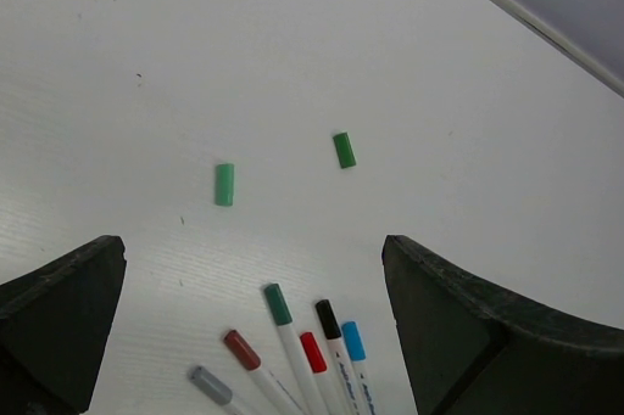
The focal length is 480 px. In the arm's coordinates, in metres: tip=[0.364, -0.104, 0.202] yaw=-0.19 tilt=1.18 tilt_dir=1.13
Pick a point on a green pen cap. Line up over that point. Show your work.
Green pen cap: pixel (272, 292)
Where the gripper would land: (117, 273)
Error right in the picture ≈ 0.112 m
Error up in the picture ≈ -0.012 m
Picture right, in the arm's axes = (cos(yaw), sin(yaw)) = (cos(-0.19), sin(-0.19)) = (0.982, -0.189)
Picture up, in the arm's axes = (-sin(yaw), cos(yaw)) = (0.189, 0.982)
Move = error right × picture right + error up × picture up = 0.112 × (0.982, -0.189) + (-0.012) × (0.189, 0.982) = (0.108, -0.033) m
Goal = tip + move = (0.364, -0.104) + (0.108, -0.033) = (0.472, -0.137) m
Distance to move = √(0.108² + (-0.033)²) = 0.113 m
Lined up to begin with (within 0.02 m)? 0.113 ≥ 0.02, so no
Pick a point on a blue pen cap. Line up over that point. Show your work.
Blue pen cap: pixel (350, 332)
Where the gripper would land: (117, 273)
Error right in the picture ≈ 0.188 m
Error up in the picture ≈ -0.044 m
Picture right, in the arm's axes = (cos(yaw), sin(yaw)) = (cos(-0.19), sin(-0.19)) = (0.982, -0.189)
Picture up, in the arm's axes = (-sin(yaw), cos(yaw)) = (0.189, 0.982)
Move = error right × picture right + error up × picture up = 0.188 × (0.982, -0.189) + (-0.044) × (0.189, 0.982) = (0.176, -0.079) m
Goal = tip + move = (0.364, -0.104) + (0.176, -0.079) = (0.540, -0.183) m
Distance to move = √(0.176² + (-0.079)²) = 0.193 m
Lined up to begin with (within 0.02 m)? 0.193 ≥ 0.02, so no
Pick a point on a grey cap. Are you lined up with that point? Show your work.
Grey cap: pixel (204, 380)
Where the gripper would land: (117, 273)
Error right in the picture ≈ 0.059 m
Error up in the picture ≈ -0.070 m
Picture right, in the arm's axes = (cos(yaw), sin(yaw)) = (cos(-0.19), sin(-0.19)) = (0.982, -0.189)
Picture up, in the arm's axes = (-sin(yaw), cos(yaw)) = (0.189, 0.982)
Move = error right × picture right + error up × picture up = 0.059 × (0.982, -0.189) + (-0.070) × (0.189, 0.982) = (0.045, -0.080) m
Goal = tip + move = (0.364, -0.104) + (0.045, -0.080) = (0.409, -0.184) m
Distance to move = √(0.045² + (-0.080)²) = 0.092 m
Lined up (within 0.02 m)? 0.092 ≥ 0.02, so no
